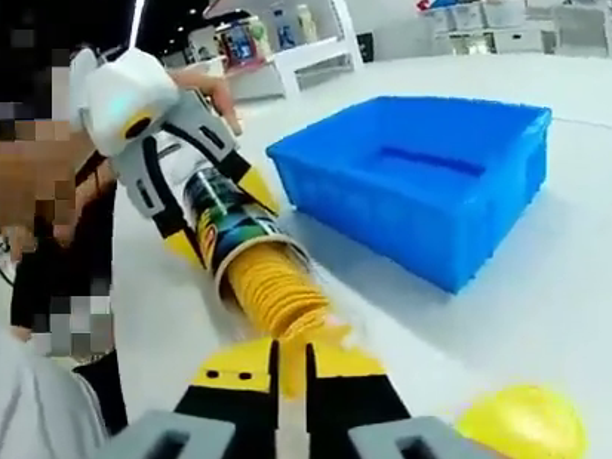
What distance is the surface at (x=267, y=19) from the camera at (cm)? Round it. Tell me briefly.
Seen from the camera, the surface at (x=267, y=19) lies at a depth of 125 centimetres.
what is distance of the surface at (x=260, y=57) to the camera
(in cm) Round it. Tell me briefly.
In camera coordinates, the surface at (x=260, y=57) has a depth of 102 centimetres.
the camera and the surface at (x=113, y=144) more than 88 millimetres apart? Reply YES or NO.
YES
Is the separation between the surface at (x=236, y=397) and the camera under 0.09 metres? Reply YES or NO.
YES
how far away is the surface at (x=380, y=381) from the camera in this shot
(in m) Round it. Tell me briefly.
The depth of the surface at (x=380, y=381) is 0.08 metres.
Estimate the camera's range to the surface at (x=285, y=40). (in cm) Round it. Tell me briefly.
The depth of the surface at (x=285, y=40) is 126 centimetres.
